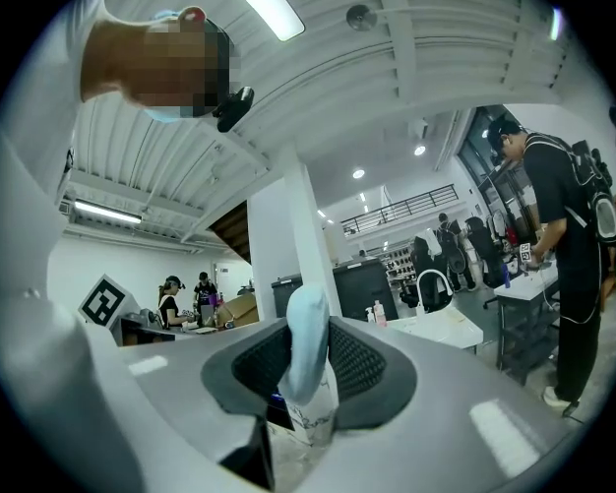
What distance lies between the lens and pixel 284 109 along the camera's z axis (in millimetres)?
1197

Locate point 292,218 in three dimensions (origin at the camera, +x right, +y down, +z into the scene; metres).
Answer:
(-0.146, -0.263, 1.400)

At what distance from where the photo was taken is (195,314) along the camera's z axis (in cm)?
157.3

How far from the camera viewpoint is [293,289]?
5.155ft

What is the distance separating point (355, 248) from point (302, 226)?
5.66 meters

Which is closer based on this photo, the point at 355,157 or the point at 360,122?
the point at 360,122

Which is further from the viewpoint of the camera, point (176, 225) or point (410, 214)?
point (410, 214)

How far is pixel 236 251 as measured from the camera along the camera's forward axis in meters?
3.29

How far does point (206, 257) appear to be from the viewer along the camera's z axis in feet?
12.59

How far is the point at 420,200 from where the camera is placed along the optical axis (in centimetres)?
524.9

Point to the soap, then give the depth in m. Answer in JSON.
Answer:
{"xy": [305, 358], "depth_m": 0.084}

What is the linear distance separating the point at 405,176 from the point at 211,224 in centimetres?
753.2

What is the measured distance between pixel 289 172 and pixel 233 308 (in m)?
1.78

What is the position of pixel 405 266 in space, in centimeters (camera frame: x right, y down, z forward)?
(424.4, 86.6, 574.3)

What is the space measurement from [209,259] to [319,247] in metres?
4.01

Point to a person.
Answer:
(566, 239)

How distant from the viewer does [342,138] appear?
1.40 metres

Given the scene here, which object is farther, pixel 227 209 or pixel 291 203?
pixel 227 209

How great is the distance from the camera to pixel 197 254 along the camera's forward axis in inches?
142.50
